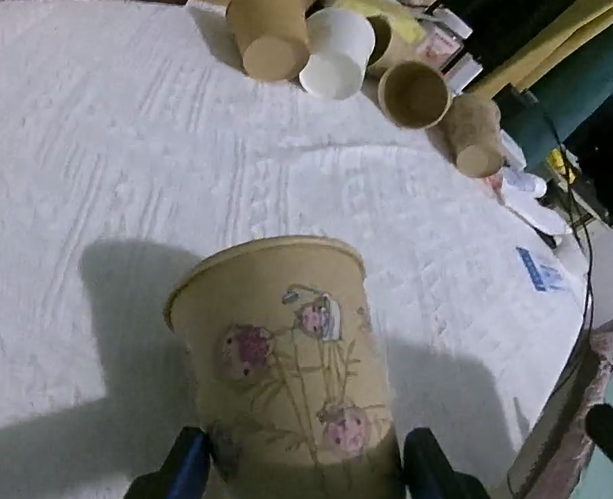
Depth comparison of the flowered paper cup at (289, 389) and the tablecloth at (38, 171): the farther is the tablecloth.
Depth comparison of the spot at (576, 461) and the spot at (278, 330): the farther is the spot at (576, 461).
Depth comparison of the spot at (1, 239) and the spot at (61, 477): the farther is the spot at (1, 239).
Depth comparison of the spot at (481, 413) and the spot at (307, 287): the farther is the spot at (481, 413).
